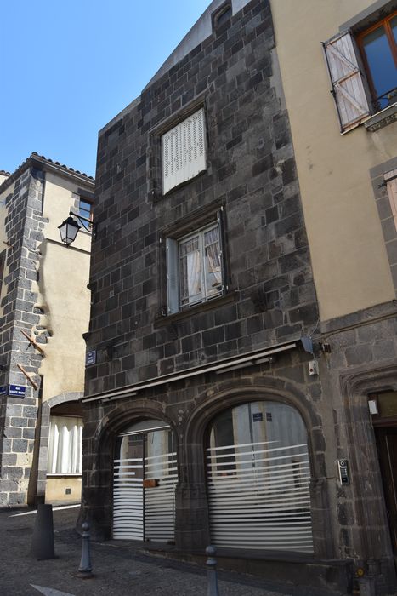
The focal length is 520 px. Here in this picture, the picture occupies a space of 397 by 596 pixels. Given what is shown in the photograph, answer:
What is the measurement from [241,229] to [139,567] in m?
5.00

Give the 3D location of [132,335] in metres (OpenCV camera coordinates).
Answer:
(-1.21, 0.69, 9.41)

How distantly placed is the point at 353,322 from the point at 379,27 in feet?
14.1

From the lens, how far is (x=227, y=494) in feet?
24.4

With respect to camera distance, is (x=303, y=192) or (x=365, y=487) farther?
(x=303, y=192)

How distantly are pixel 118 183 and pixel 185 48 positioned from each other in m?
3.03

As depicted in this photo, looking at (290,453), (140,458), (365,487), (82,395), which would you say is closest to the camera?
(365,487)

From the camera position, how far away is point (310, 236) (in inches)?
280

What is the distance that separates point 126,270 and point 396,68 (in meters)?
5.72

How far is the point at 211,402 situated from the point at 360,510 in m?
2.66

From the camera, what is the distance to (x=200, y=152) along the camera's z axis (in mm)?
9531

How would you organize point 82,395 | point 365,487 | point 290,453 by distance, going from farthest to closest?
point 82,395 > point 290,453 > point 365,487

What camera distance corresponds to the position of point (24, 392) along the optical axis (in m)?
12.7

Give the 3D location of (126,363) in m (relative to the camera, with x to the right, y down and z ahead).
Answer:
(-1.31, 1.18, 9.38)

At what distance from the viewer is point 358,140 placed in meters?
6.87

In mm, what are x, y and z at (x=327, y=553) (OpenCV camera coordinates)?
(1466, 2889, 5859)

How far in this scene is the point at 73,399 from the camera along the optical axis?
1338cm

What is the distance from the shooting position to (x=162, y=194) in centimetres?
994

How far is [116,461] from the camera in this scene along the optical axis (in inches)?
368

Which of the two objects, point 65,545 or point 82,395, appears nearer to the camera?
point 65,545

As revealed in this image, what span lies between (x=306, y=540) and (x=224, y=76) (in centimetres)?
768

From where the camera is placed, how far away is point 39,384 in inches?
514
